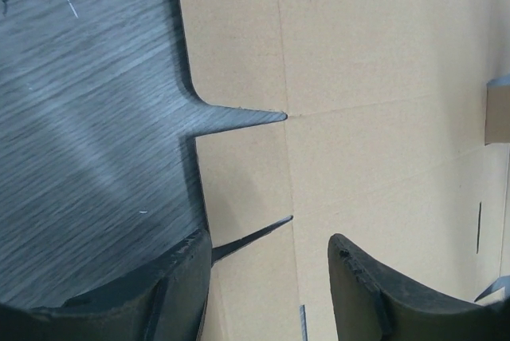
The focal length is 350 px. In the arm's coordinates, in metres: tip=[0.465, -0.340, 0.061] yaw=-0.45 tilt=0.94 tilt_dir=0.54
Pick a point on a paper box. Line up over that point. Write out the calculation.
Paper box: at (390, 160)
Where the gripper would land: (225, 220)
Gap right in the image ≈ 0.139 m
Gap up in the image ≈ 0.028 m
Image right, in the arm's axes = (cos(yaw), sin(yaw)) = (cos(-0.45), sin(-0.45)) = (0.900, -0.435)
Image up, in the arm's axes = (-sin(yaw), cos(yaw)) = (0.435, 0.900)
Move = gap right × image right + gap up × image up = 0.139 × (0.900, -0.435) + 0.028 × (0.435, 0.900) = (0.137, -0.035) m
Goal = tip + move = (0.465, -0.340) + (0.137, -0.035) = (0.602, -0.375) m
Length of the move = √(0.137² + (-0.035)²) = 0.141 m
Lined up before the move (within 0.02 m)? 0.141 ≥ 0.02, so no
